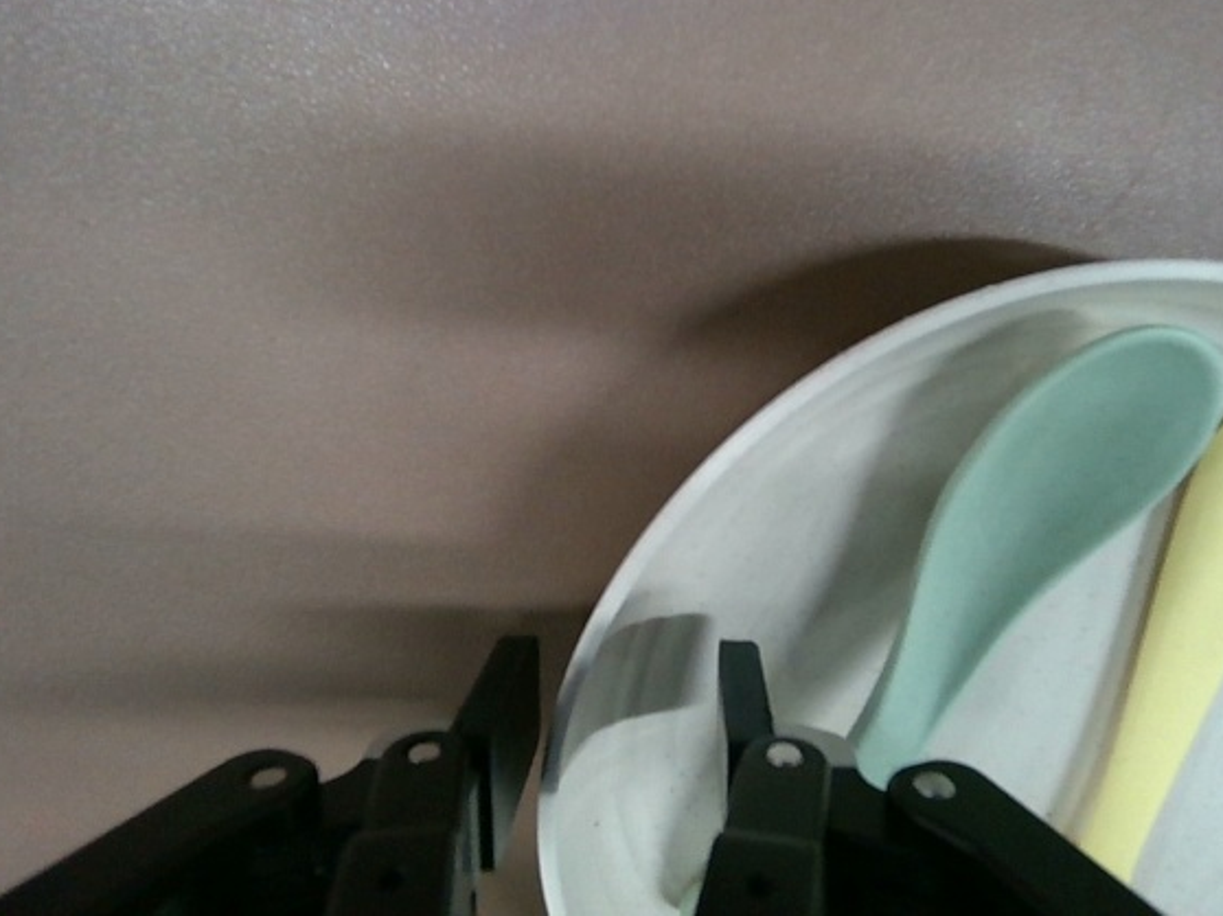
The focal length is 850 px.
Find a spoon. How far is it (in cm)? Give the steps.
Pixel: (1103, 434)
Opposite edges: (889, 658), (1195, 335)
Apparent size = √((1195 - 889)² + (658 - 335)²) = 445 px
Real size ≈ 7.5 cm
Depth = focal length × real size / apparent size = 850 × 7.5 / 445 = 14.3 cm
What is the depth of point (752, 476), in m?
0.155
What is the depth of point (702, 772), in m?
0.172
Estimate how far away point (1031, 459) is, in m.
0.146
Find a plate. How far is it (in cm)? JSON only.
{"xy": [783, 548], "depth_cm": 16.2}
